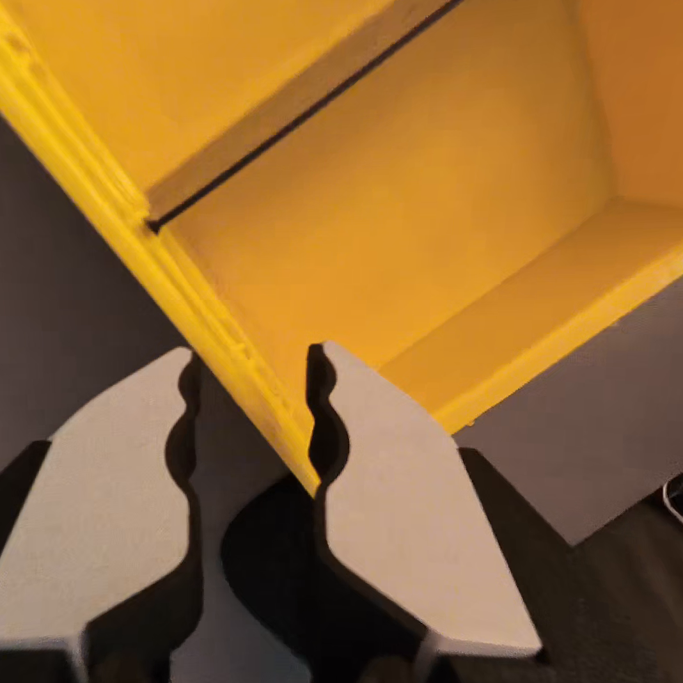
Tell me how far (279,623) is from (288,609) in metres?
0.012

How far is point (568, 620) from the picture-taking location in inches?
2.67

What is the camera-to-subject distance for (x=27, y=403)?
8.04 inches

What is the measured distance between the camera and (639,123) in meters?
0.253

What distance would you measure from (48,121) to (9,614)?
9.6 cm

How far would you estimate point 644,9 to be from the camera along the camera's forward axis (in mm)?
224

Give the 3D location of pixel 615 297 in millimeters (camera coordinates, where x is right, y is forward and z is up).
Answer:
(112, 242, 16)

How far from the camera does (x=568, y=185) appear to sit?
0.272 m

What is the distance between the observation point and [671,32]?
8.69 inches

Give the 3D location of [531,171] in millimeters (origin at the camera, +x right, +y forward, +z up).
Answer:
(83, 262, 75)

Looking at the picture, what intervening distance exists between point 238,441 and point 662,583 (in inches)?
11.28

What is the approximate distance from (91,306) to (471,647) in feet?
0.630

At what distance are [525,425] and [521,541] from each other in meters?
0.256

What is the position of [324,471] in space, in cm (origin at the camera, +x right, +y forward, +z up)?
(-0.4, 10.1, -2.7)

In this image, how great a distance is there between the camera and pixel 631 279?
9.54 inches

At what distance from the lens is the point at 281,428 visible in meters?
0.155

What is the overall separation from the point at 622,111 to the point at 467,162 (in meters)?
0.068

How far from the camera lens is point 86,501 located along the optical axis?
0.073 metres
